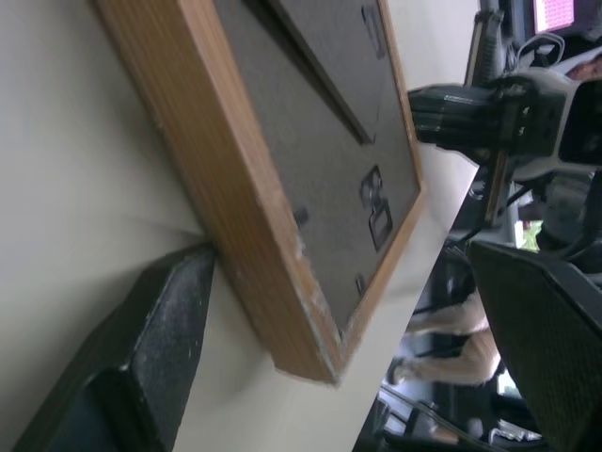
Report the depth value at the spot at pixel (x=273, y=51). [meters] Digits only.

0.092

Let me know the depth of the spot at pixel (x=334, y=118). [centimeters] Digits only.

11.5

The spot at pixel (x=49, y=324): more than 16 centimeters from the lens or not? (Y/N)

N

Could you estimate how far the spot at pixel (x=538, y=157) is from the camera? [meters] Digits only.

0.192

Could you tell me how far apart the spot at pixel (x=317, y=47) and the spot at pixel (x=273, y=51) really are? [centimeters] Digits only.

1.8

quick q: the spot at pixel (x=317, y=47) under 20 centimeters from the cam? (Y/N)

Y

